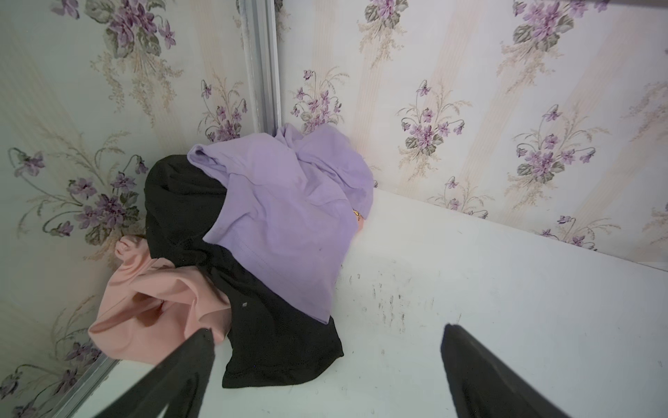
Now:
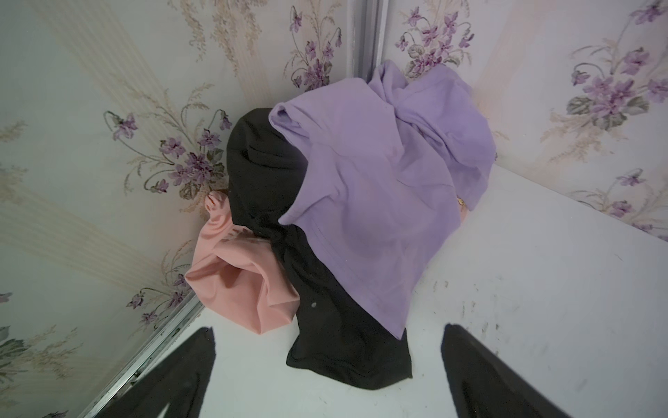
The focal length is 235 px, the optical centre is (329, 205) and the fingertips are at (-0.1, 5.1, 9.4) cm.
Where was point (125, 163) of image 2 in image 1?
[24, 201]
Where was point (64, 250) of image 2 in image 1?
out of view
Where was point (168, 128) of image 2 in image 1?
[80, 168]
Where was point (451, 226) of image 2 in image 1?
[353, 230]
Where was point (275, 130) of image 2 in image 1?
[193, 166]
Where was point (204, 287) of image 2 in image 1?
[116, 336]
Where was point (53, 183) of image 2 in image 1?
out of view
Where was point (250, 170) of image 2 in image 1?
[170, 200]
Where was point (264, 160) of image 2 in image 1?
[185, 189]
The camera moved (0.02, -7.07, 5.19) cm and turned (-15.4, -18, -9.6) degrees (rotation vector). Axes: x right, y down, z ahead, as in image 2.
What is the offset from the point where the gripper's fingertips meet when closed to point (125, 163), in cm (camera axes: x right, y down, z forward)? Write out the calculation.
In image 1: (24, 201)
Lens distortion: small
Without the rotation = (24, 201) rotated by (15.4, 18, 9.6) degrees = (165, 110)
Shift in y = 110 − 163 = -53 px
Pixels from centre = 110 − 205 = -95 px
Depth = (focal length × move down − pixels from centre × move ahead) / shift = (235 × (-7.07) − (-95) × 5.19) / (-53) = (-1661.45 − (-493.05)) / (-53) = -1168.4 / (-53) = 22.0 cm
Right of the camera ≈ -19.1 cm
Down from the camera ≈ -3.7 cm
Offset = (right, down, depth) − fingertips = (-19.1, -3.7, 22.0) − (-0.1, 5.1, 9.4) = (-19.0, -8.8, 12.6) cm
Between the fingers? no
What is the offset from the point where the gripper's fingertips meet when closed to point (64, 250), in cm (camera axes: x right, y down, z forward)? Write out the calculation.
In image 1: out of view, so can't triangulate
Estimated depth ≈ 20.8 cm
Right of the camera ≈ -23.5 cm
Down from the camera ≈ 3.7 cm
Offset = (right, down, depth) − fingertips = (-23.5, 3.7, 20.8) − (-0.1, 5.1, 9.4) = (-23.4, -1.4, 11.4) cm
Between the fingers? no
